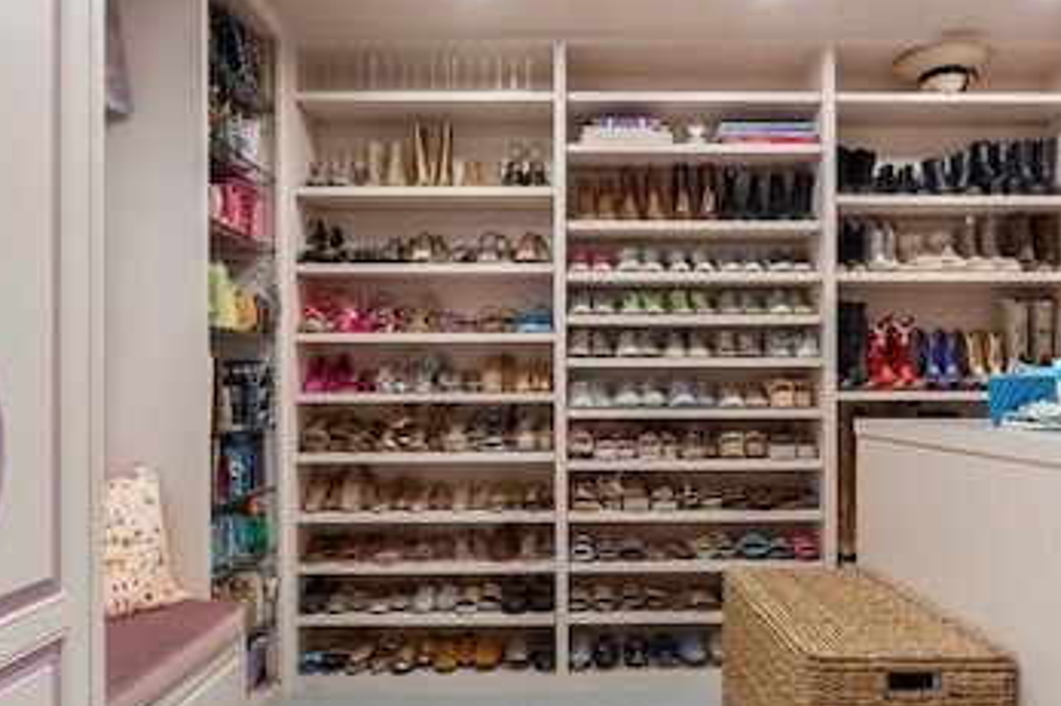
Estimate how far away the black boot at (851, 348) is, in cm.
341.0
